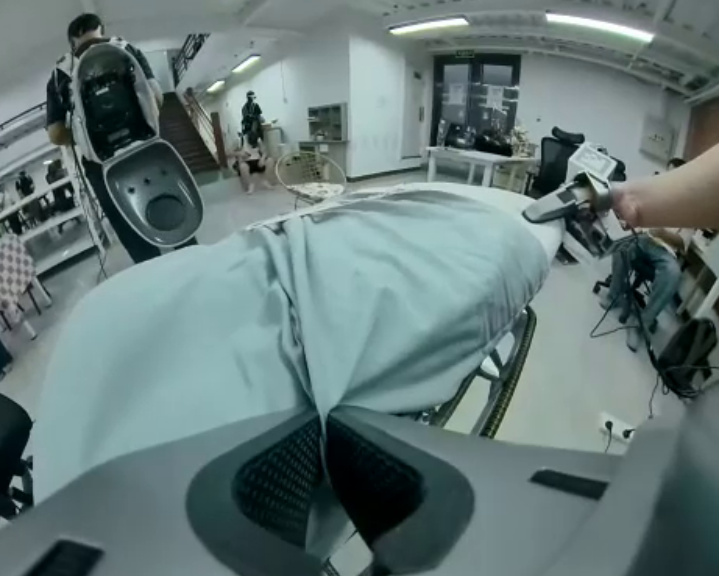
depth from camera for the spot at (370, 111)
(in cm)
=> Estimated at 349.1 cm.
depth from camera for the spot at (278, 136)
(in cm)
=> Estimated at 430.7 cm.
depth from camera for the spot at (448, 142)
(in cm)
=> Estimated at 194.0 cm.
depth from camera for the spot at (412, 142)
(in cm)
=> Estimated at 461.4 cm.
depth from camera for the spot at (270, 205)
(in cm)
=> Estimated at 284.6 cm.
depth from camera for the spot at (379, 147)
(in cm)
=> Estimated at 401.5 cm.
